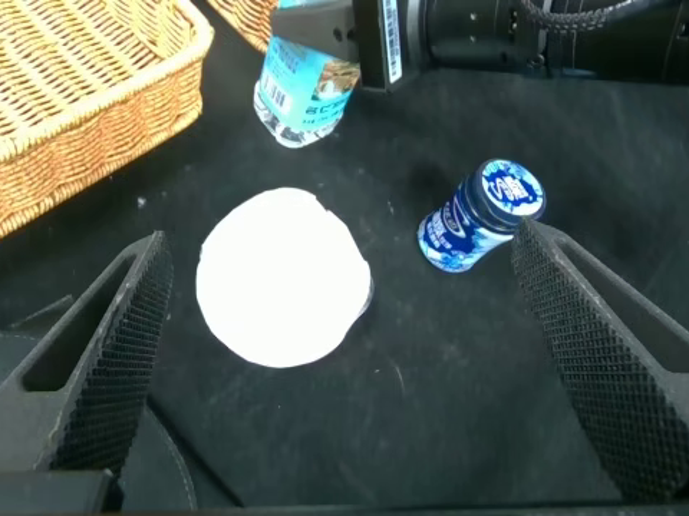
> depth of the small blue bottle located at 500,195
In cm, please. Round it.
27 cm.
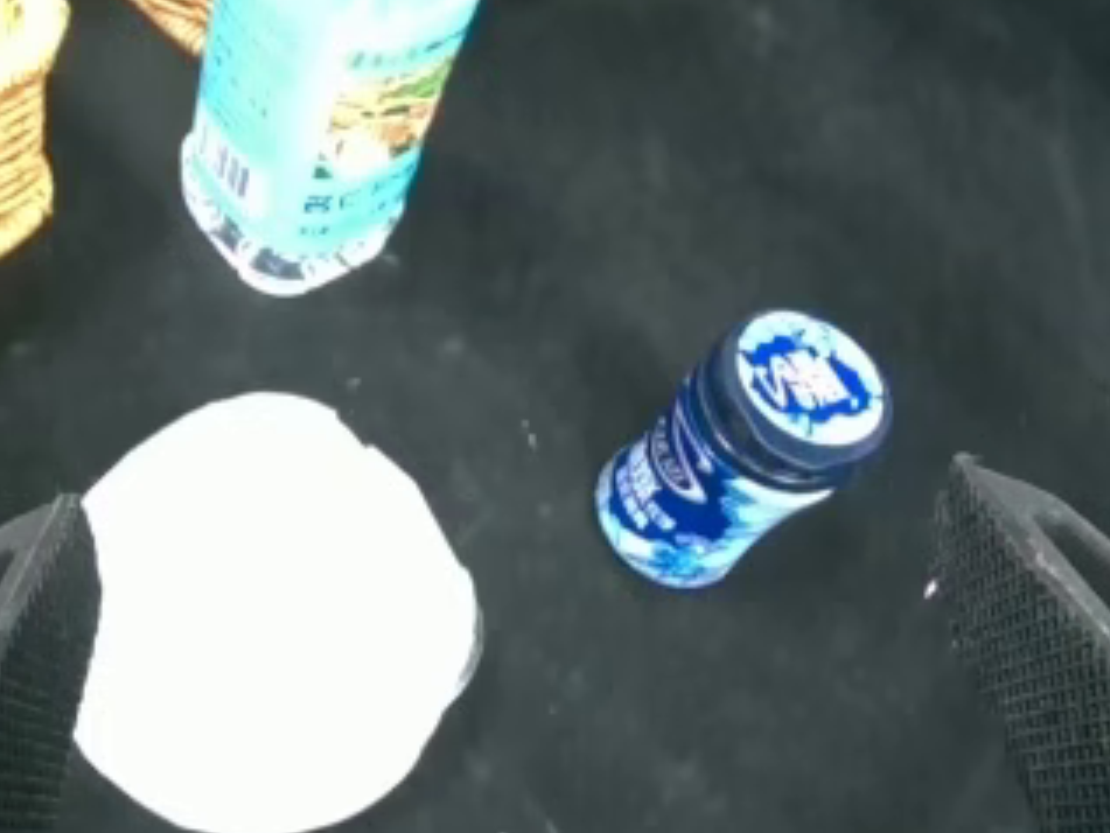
> depth of the small blue-capped bottle located at 768,432
In cm, please. Round it.
27 cm.
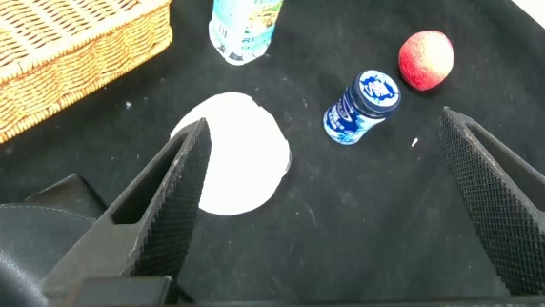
> depth of the small blue-capped bottle located at 369,100
In cm, please. Round it.
28 cm.
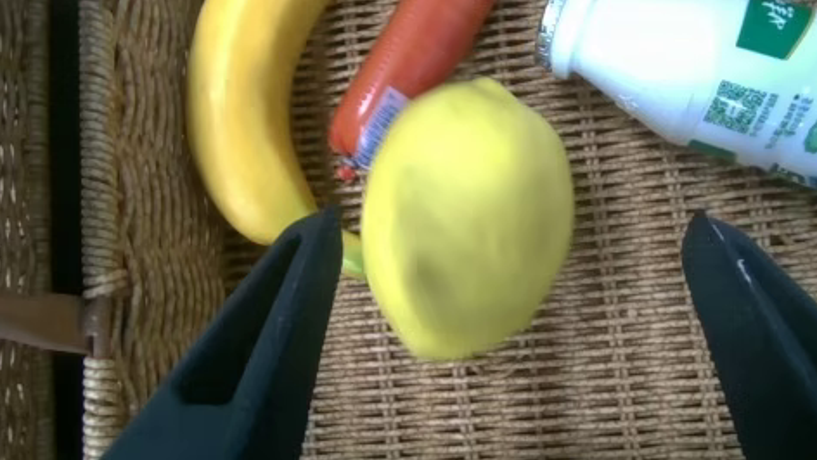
> depth of the small white bottle located at 805,94
In cm, please. Round it.
16 cm.
